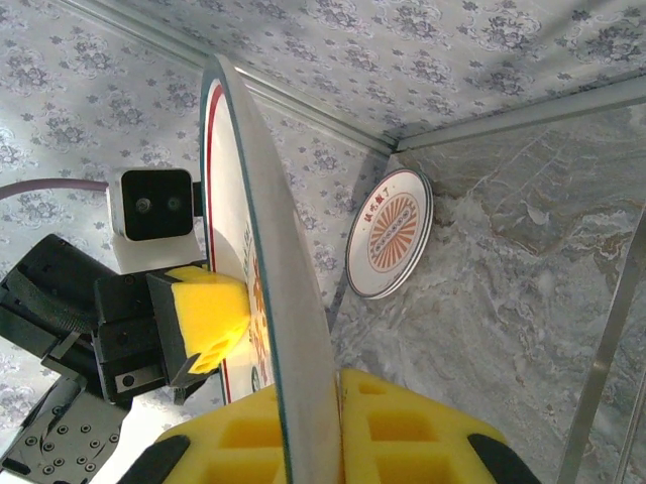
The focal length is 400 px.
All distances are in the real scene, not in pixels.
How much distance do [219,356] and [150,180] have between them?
0.358 ft

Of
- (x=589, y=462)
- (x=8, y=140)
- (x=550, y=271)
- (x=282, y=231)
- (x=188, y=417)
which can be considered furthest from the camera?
(x=188, y=417)

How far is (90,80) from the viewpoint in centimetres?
56.8

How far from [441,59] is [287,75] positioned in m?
0.264

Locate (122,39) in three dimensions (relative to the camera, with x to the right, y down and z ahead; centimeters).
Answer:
(-29.9, -30.1, 57.8)

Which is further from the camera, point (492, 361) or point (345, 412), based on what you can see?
point (492, 361)

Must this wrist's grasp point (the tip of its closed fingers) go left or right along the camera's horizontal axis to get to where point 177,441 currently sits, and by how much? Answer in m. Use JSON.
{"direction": "left", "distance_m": 0.024}

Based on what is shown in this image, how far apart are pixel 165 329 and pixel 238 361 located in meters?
0.040

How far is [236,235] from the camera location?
0.170 metres

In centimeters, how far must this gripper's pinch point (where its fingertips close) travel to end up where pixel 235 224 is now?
9.3

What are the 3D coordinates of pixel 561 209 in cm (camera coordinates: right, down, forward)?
(22.0, -3.1, 36.3)

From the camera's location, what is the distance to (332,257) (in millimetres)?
741

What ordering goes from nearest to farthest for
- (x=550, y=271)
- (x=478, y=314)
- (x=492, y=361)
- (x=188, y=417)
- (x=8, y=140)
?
(x=550, y=271) → (x=492, y=361) → (x=478, y=314) → (x=8, y=140) → (x=188, y=417)

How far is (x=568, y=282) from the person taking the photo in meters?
0.335

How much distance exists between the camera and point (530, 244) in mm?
381

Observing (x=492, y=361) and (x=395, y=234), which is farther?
(x=395, y=234)

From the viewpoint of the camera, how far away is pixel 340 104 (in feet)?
2.146

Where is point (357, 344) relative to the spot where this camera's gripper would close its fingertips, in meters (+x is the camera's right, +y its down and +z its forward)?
(0.050, 0.120, 0.506)

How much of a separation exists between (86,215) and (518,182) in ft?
1.926

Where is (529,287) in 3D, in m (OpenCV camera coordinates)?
(0.192, 0.043, 0.367)

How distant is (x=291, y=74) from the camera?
1.974ft

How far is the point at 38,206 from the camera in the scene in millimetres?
560

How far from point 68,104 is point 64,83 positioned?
0.029 meters

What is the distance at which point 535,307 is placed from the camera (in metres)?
0.356

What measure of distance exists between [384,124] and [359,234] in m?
0.194

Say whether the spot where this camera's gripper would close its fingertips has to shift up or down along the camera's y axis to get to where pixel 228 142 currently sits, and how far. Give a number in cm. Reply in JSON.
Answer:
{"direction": "up", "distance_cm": 7.1}

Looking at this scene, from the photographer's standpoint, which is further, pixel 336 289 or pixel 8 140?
pixel 336 289
